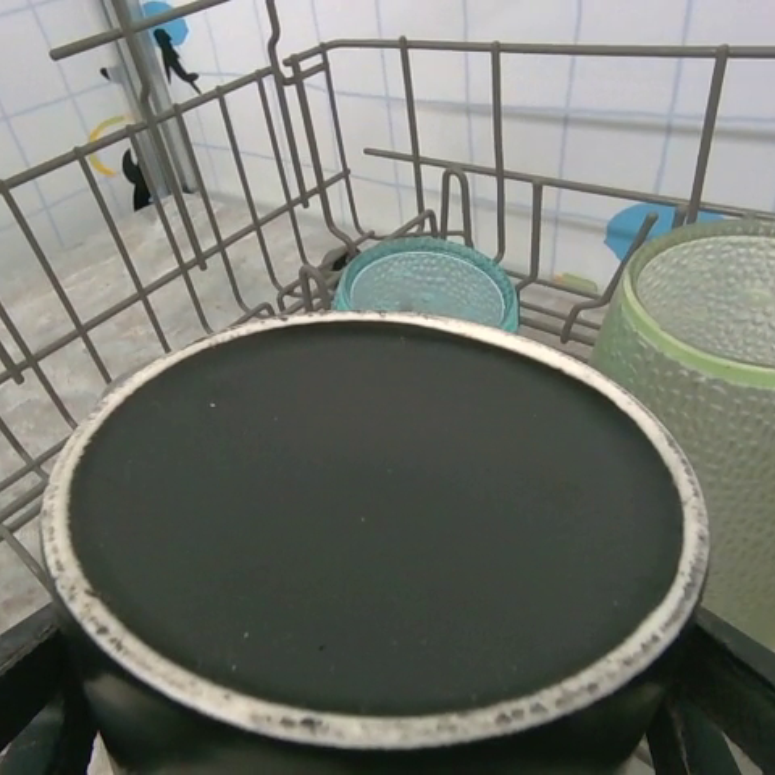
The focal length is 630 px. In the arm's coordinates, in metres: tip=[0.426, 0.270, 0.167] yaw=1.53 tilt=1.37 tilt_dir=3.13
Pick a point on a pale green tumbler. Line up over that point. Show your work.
Pale green tumbler: pixel (733, 331)
Where the gripper would land: (368, 619)
Error right in the picture ~ 0.078 m
Error up in the picture ~ 0.058 m
Picture right, in the arm's axes = (cos(yaw), sin(yaw)) = (cos(1.53), sin(1.53)) = (0.041, 0.999)
Picture up, in the arm's axes = (-sin(yaw), cos(yaw)) = (-0.999, 0.041)
Move = error right * picture right + error up * picture up = 0.078 * (0.041, 0.999) + 0.058 * (-0.999, 0.041) = (-0.055, 0.080) m
New position = tip + move = (0.426, 0.270) + (-0.055, 0.080) = (0.371, 0.350) m
Length of the move = sqrt((-0.055)**2 + 0.080**2) = 0.097 m
Lined up to begin with (within 0.02 m)? 0.097 >= 0.02, so no
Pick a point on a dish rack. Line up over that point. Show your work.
Dish rack: pixel (196, 241)
Where the gripper would land: (368, 619)
Error right in the picture ~ -0.109 m
Error up in the picture ~ 0.293 m
Picture right, in the arm's axes = (cos(yaw), sin(yaw)) = (cos(1.53), sin(1.53)) = (0.041, 0.999)
Picture up, in the arm's axes = (-sin(yaw), cos(yaw)) = (-0.999, 0.041)
Move = error right * picture right + error up * picture up = -0.109 * (0.041, 0.999) + 0.293 * (-0.999, 0.041) = (-0.297, -0.097) m
New position = tip + move = (0.426, 0.270) + (-0.297, -0.097) = (0.129, 0.173) m
Length of the move = sqrt((-0.297)**2 + (-0.097)**2) = 0.312 m
Lined up to begin with (within 0.02 m)? 0.312 >= 0.02, so no
